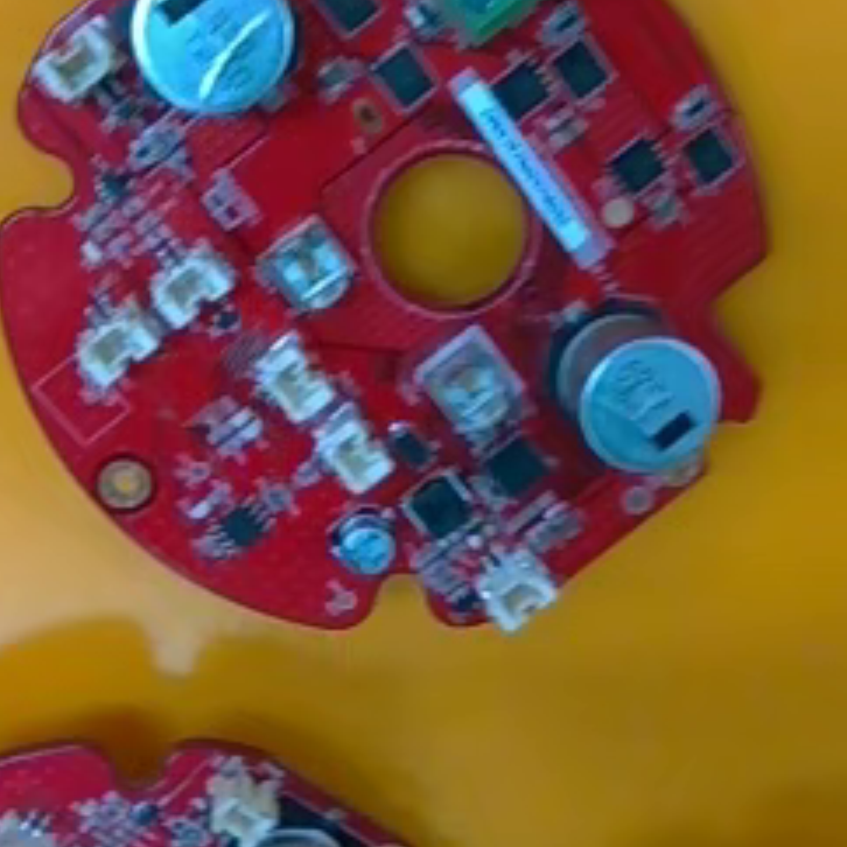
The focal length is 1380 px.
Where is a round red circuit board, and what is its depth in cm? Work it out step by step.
Position in the image: (173, 337)
Edge pixels: (92, 493), (666, 5)
Size in the image = √((666 − 92)² + (493 − 5)²) = 753 px
Real size ≈ 9.0 cm
Depth = focal length × real size ÷ size in the image = 1380 × 9.0 ÷ 753 = 16.5 cm
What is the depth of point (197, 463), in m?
0.168
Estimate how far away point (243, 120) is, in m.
0.158
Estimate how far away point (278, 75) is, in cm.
14.2
